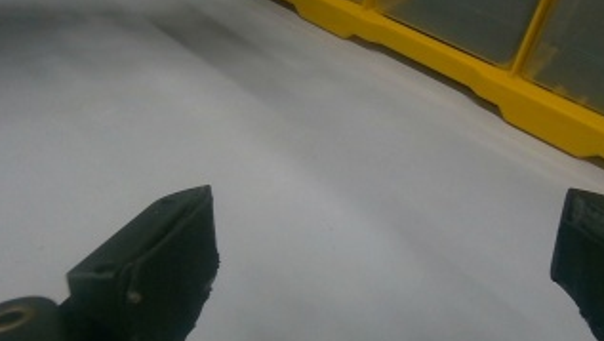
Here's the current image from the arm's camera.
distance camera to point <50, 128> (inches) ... 9.8
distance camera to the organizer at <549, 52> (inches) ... 9.1
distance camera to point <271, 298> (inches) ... 6.8
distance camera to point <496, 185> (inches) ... 8.6
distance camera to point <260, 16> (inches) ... 14.0
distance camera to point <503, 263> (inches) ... 7.2
